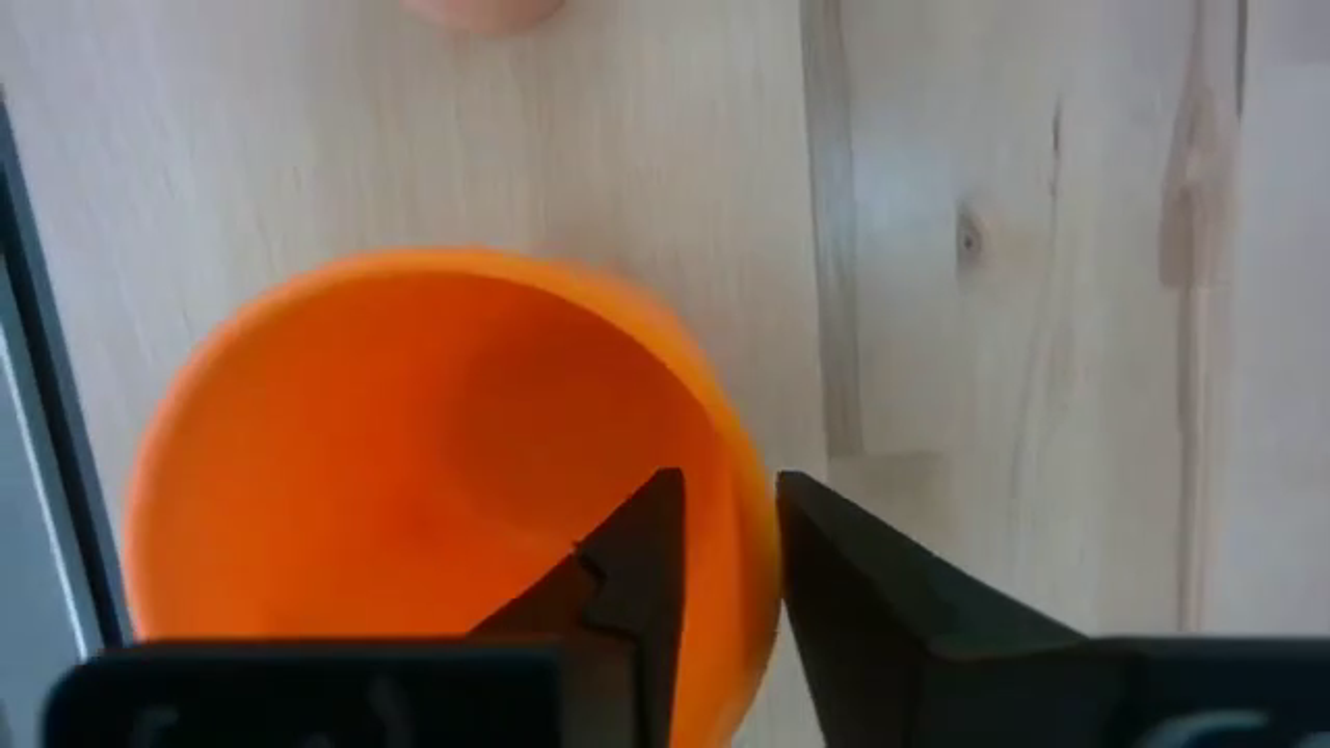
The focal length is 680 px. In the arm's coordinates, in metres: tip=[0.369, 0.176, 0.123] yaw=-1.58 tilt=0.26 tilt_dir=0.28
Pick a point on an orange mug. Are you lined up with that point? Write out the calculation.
Orange mug: pixel (424, 468)
Where the gripper would land: (730, 426)
Error right in the image: about -0.064 m
Error up in the image: about -0.002 m
Image right, in the arm's axes = (cos(yaw), sin(yaw)) = (cos(-1.58), sin(-1.58)) = (-0.009, -1.000)
Image up, in the arm's axes = (-sin(yaw), cos(yaw)) = (1.000, -0.009)
Move = error right * image right + error up * image up = -0.064 * (-0.009, -1.000) + (-0.002) * (1.000, -0.009) = (-0.001, 0.064) m
New position = tip + move = (0.369, 0.176) + (-0.001, 0.064) = (0.368, 0.240) m
Length of the move = sqrt((-0.001)^2 + 0.064^2) = 0.064 m
Lined up (within 0.02 m)? 0.064 >= 0.02, so no
